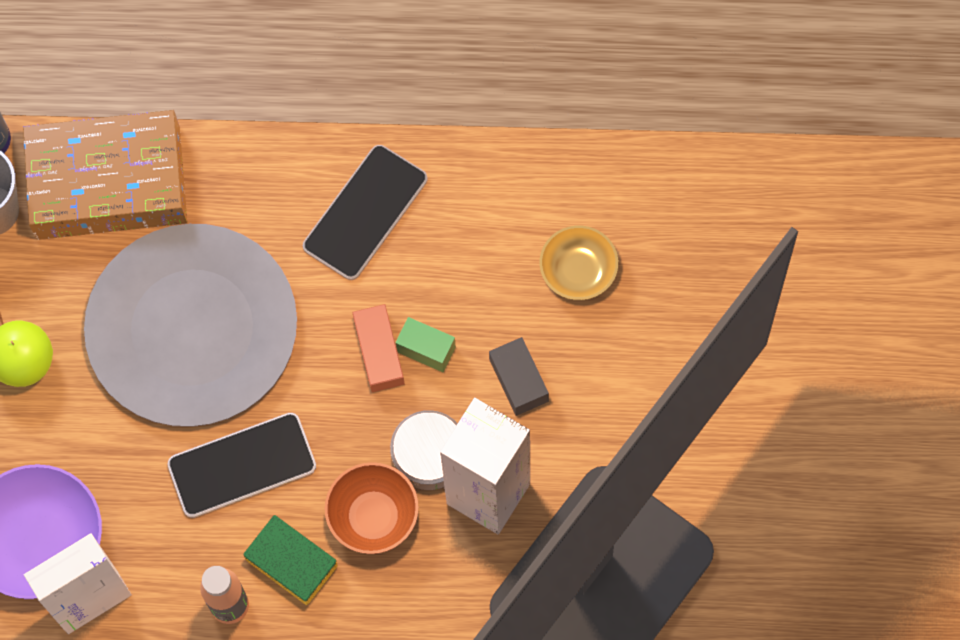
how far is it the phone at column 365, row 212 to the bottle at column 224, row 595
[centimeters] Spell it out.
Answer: Fifty centimetres
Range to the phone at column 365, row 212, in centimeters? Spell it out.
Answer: Two hundred ninety-nine centimetres
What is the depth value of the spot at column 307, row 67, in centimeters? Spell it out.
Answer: Three hundred ninety-seven centimetres
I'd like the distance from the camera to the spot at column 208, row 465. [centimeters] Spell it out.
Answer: Two hundred ninety centimetres
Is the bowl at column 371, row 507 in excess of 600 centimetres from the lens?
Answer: No
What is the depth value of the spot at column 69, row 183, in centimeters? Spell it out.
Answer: Two hundred ninety-six centimetres
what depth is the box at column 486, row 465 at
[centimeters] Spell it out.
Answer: Two hundred sixty-seven centimetres
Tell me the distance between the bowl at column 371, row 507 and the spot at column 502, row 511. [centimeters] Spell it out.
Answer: Sixteen centimetres
